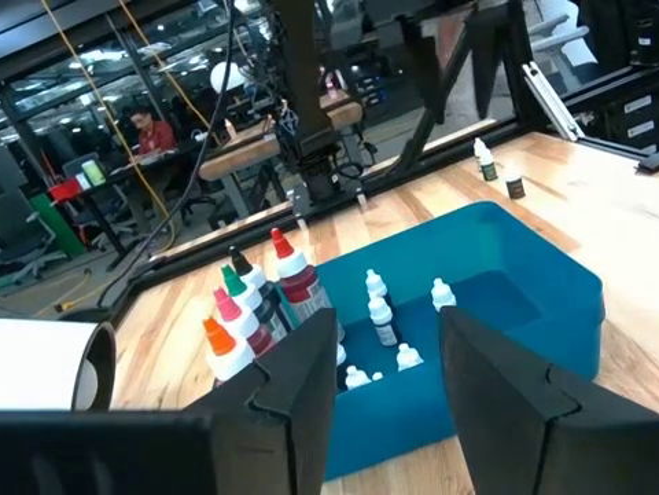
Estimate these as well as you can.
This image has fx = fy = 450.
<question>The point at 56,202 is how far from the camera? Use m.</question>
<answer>About 3.529 m.</answer>
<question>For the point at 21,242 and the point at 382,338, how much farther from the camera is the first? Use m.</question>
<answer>About 3.236 m.</answer>
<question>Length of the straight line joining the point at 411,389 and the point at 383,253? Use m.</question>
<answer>About 0.179 m.</answer>
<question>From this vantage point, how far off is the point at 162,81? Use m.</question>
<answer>About 3.448 m.</answer>
